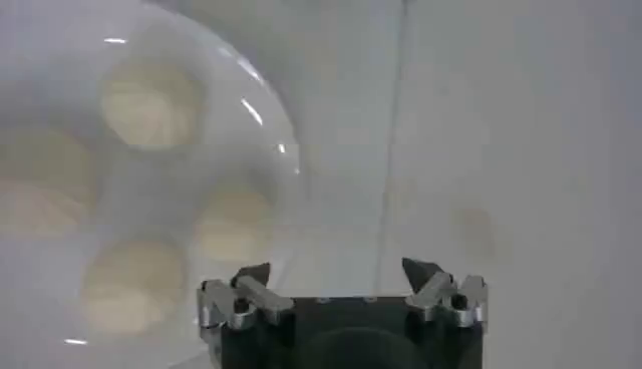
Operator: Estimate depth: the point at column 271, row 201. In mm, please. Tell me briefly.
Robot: 378mm or so.
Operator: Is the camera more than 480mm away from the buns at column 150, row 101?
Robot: No.
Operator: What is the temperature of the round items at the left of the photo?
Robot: Their temperature cannot be determined from the photo.
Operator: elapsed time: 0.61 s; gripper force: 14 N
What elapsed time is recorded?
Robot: The recorded elapsed time is 0.61 s.
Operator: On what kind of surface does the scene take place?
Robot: The scene takes place on a pale, flat surface with a visible seam.
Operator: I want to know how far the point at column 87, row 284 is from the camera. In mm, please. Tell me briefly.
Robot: Somewhere near 277mm.
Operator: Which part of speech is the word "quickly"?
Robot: An adverb.
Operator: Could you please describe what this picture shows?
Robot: The picture shows a robotic gripper over a pale surface, beside a white dish holding several round, cream-coloured items.
